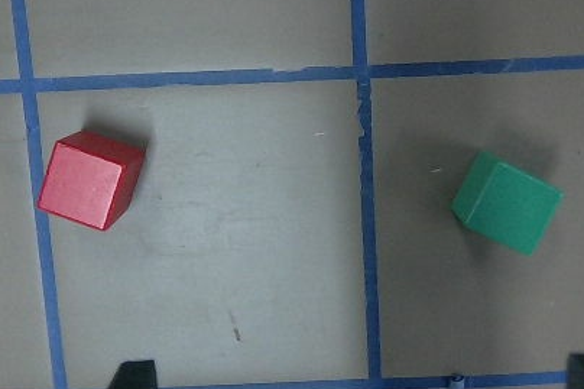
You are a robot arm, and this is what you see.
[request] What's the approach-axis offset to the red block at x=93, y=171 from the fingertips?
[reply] 0.280 m.
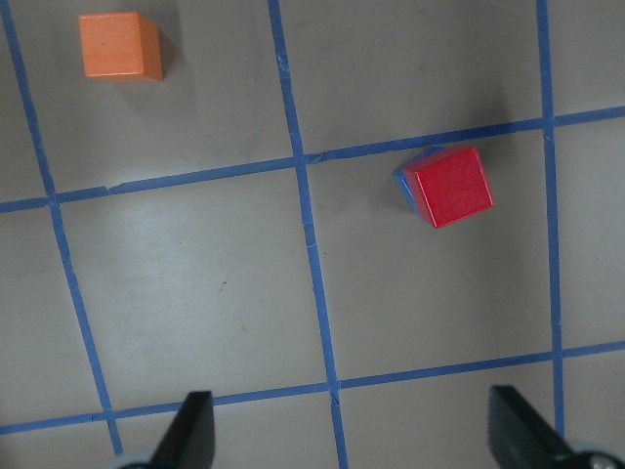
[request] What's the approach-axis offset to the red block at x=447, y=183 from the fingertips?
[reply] 0.190 m.
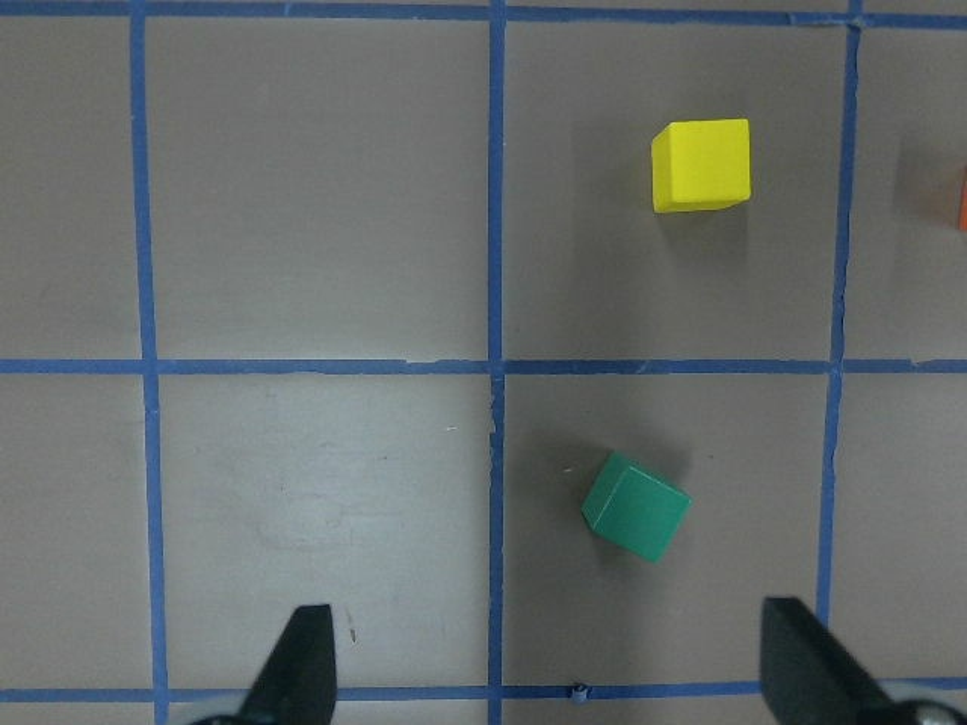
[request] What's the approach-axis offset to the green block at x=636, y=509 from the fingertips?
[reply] 0.285 m.
